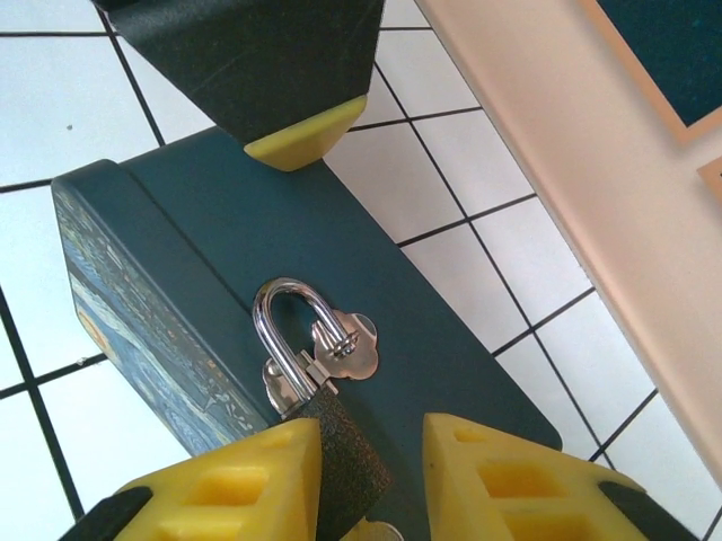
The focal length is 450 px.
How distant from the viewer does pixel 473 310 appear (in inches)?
12.80

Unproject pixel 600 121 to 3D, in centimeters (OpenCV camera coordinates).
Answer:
(20.8, -13.4, 38.3)

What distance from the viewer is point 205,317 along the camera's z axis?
11.6 centimetres

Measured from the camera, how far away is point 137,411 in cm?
21.1

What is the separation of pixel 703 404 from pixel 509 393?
345 mm

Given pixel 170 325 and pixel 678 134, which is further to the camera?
pixel 678 134

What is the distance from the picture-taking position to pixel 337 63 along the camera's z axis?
0.103 meters

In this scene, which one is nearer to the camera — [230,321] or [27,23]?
[230,321]

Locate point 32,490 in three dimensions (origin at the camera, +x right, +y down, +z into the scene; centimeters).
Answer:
(-13.7, 9.0, 18.4)

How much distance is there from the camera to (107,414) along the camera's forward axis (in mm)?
206

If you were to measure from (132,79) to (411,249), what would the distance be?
0.213 metres

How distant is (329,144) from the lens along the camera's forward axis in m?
0.134

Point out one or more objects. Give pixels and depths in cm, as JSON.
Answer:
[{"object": "padlock", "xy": [350, 451], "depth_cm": 10.6}, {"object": "small metal hasp", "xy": [350, 352], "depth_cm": 12.8}]

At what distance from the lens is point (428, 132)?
0.380 m

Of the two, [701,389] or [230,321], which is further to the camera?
[701,389]

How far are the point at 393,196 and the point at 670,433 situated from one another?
0.991 feet

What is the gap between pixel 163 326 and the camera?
126mm
